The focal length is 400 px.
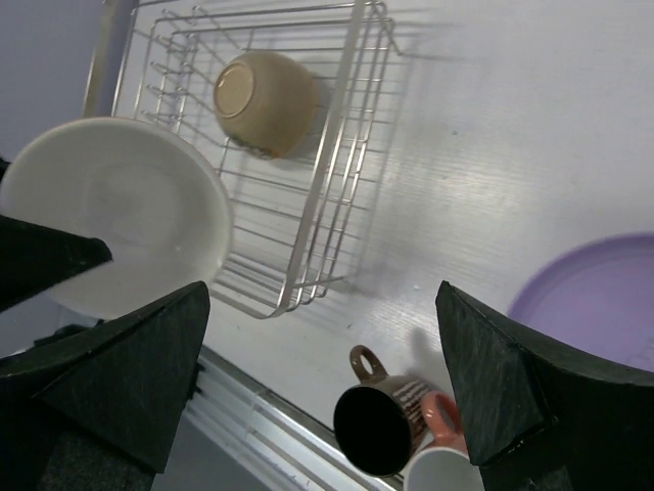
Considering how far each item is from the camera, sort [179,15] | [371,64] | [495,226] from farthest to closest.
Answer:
[179,15] > [371,64] > [495,226]

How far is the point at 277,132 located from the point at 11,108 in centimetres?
49.3

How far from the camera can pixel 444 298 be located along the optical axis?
0.461 ft

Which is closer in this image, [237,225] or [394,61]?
[394,61]

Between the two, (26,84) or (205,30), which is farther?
(26,84)

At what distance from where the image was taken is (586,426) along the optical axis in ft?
0.198

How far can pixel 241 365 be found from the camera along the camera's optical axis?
49.4 centimetres

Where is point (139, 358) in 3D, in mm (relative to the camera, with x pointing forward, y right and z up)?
(99, -49, -29)

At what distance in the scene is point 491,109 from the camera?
0.350 metres

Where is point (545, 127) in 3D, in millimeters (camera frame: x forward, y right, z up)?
(325, 172, 95)

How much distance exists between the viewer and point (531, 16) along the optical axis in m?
0.336

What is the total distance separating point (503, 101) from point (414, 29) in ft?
0.401

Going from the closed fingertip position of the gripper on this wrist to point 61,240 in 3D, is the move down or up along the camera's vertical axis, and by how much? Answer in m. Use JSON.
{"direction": "up", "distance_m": 0.020}

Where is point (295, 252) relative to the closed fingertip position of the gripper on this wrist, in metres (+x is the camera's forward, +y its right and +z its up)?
(0.170, -0.026, 0.011)

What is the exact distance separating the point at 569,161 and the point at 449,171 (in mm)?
97

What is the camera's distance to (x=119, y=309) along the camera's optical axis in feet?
0.771

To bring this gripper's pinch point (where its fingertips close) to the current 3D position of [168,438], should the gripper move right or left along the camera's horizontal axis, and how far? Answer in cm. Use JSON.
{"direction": "left", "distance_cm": 4.4}

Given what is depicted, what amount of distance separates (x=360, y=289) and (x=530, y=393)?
334mm

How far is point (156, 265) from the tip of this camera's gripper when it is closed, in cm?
14.4

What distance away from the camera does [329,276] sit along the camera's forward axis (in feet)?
1.415

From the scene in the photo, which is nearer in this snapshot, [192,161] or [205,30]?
[192,161]

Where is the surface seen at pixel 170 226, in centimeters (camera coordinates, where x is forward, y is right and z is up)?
(24.7, -10.2, 1.0)

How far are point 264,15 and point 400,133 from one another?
10.43 inches

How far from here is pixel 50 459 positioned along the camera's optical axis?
0.070 m

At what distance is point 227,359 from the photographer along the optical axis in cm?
50.9

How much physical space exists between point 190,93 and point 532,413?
60.0cm

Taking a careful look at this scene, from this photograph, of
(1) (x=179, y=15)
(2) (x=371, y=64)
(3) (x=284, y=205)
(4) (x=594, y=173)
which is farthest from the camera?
(1) (x=179, y=15)
